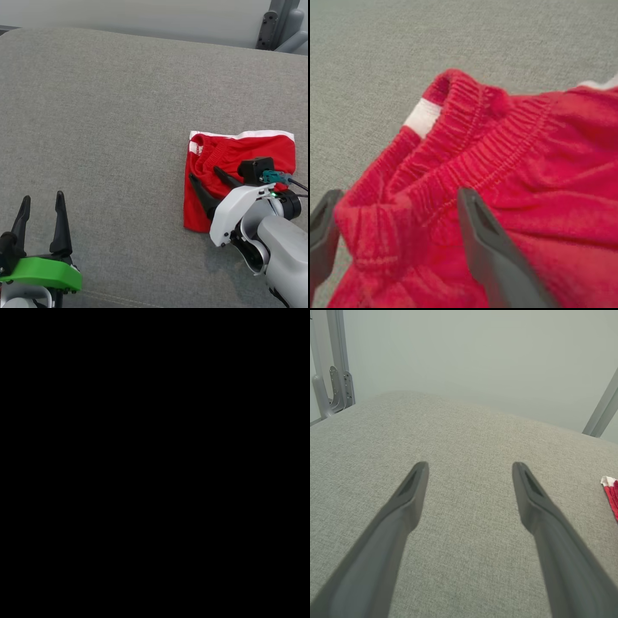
Operator: depth check: the spot at x=318, y=25 beyond the spot at x=416, y=168?
Robot: Yes
Operator: distance from camera to the bunched elastic waistband at x=425, y=181?
Robot: 0.120 m
Operator: If you measured straight from the spot at x=491, y=177 to the bunched elastic waistband at x=425, y=181 with a ruler, what would you get?
Robot: 0.027 m
Operator: what depth is the spot at x=474, y=210 at
Robot: 0.095 m
